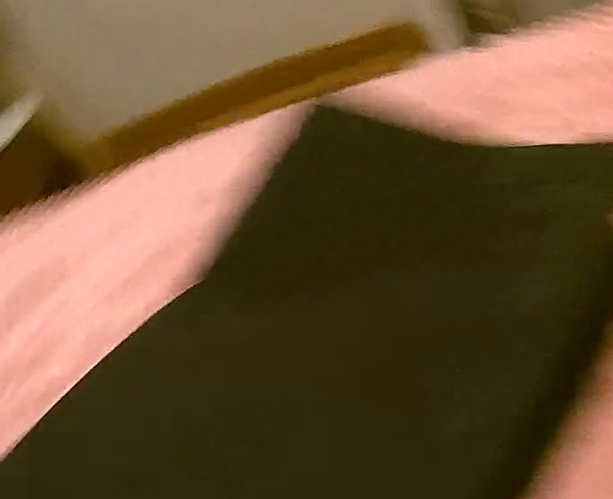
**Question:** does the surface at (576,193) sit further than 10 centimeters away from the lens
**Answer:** Yes.

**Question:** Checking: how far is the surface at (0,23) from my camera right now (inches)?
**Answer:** 63.8 inches.

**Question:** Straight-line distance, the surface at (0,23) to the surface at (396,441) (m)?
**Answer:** 1.799 meters.

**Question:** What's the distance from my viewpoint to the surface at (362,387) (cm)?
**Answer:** 20.1 centimeters.

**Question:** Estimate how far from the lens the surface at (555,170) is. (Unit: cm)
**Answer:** 24.9 centimeters.

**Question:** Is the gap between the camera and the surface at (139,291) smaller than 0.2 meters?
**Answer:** No.

